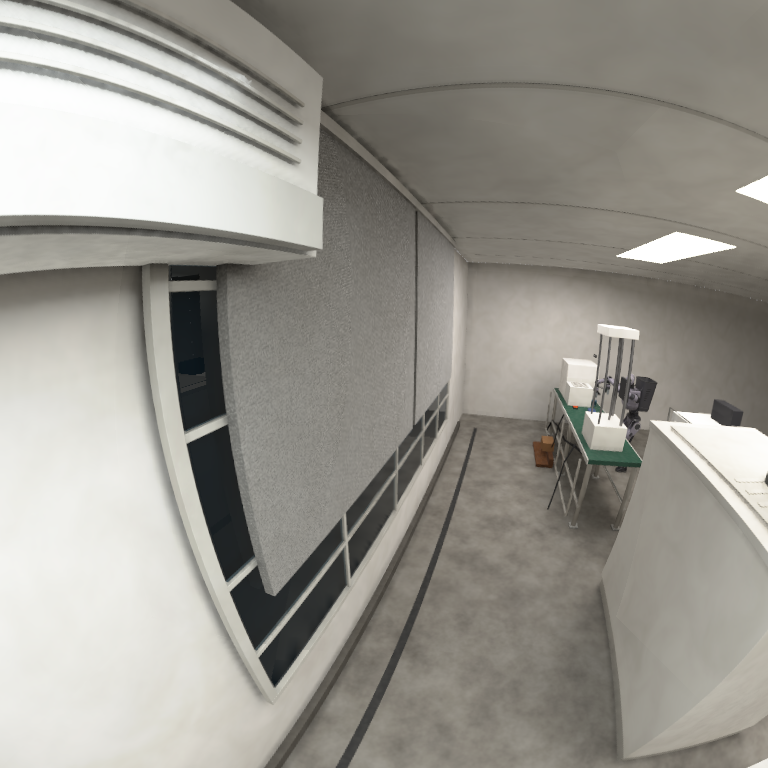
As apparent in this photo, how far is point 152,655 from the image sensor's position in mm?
574

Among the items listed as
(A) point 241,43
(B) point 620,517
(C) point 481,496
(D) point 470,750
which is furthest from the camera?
(C) point 481,496

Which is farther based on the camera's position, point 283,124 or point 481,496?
point 481,496

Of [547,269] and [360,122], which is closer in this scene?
[360,122]

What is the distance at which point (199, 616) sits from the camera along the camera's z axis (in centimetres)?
76.9

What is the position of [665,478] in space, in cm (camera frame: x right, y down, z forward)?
(172.9, 58.0, 155.8)

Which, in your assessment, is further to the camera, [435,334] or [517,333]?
[517,333]

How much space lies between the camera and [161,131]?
31.2 cm

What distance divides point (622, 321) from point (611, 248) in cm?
287.9

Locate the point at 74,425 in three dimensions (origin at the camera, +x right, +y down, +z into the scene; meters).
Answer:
(-0.607, 0.081, 0.477)

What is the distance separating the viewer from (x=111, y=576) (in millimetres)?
522

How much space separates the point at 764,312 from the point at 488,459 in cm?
708.3

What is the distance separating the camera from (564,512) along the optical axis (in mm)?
3182

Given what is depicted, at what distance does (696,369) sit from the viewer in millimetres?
4876

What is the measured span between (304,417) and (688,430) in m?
2.339

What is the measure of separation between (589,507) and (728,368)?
5.146m

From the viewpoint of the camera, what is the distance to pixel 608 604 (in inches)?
73.78

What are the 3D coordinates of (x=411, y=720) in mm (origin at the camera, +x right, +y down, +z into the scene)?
(162, 1984, 1328)

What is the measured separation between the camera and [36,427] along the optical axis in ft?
1.294

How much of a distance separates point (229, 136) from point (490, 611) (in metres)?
3.004

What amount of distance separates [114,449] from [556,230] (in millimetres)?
3545

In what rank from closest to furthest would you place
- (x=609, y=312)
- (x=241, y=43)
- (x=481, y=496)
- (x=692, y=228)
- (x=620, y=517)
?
(x=241, y=43) → (x=692, y=228) → (x=620, y=517) → (x=481, y=496) → (x=609, y=312)

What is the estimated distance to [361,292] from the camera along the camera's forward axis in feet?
4.851
